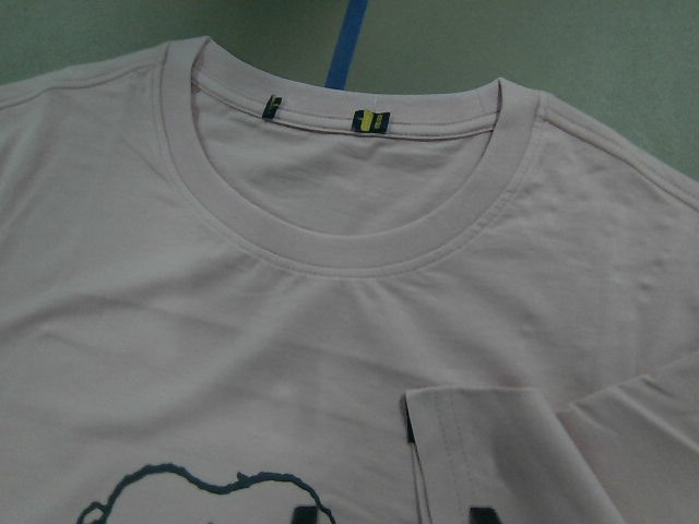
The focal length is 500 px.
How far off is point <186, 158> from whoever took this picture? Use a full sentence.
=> Looking through the camera, point <186, 158> is about 257 mm away.
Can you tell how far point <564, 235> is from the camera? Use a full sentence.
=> The camera depth at point <564, 235> is 220 mm.
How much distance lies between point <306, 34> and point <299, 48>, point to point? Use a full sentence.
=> The distance separating point <306, 34> and point <299, 48> is roughly 9 mm.
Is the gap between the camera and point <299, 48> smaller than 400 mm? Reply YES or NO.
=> YES
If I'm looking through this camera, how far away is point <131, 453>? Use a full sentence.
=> The range from the camera to point <131, 453> is 220 mm.
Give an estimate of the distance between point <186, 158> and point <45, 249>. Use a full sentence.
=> The distance of point <186, 158> from point <45, 249> is about 84 mm.
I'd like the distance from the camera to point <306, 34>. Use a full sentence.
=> Along the camera's viewing axis, point <306, 34> is 266 mm out.
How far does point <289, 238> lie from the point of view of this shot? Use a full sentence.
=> Point <289, 238> is at a depth of 238 mm.
